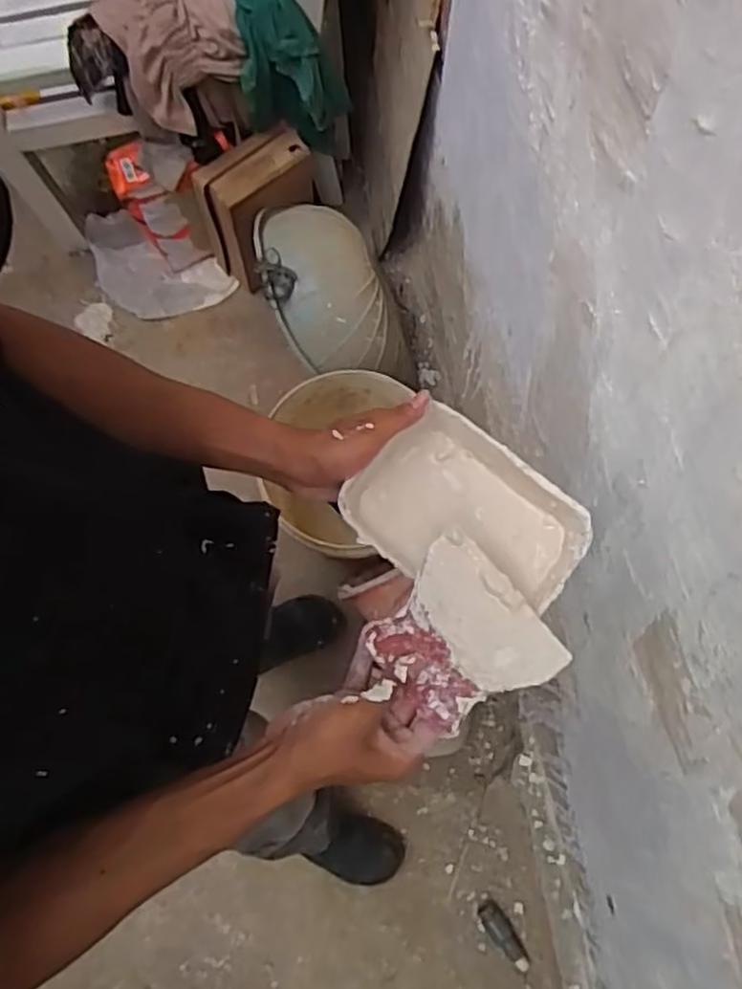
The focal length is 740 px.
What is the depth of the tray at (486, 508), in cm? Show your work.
Opposite edges: (379, 452), (561, 592)
Physical size ≈ 17.6 cm
Size in the image = √((561 − 379)² + (592 − 452)²) = 230 px
Distance = focal length × physical size / size in the image = 740 × 17.6 / 230 = 56.6 cm
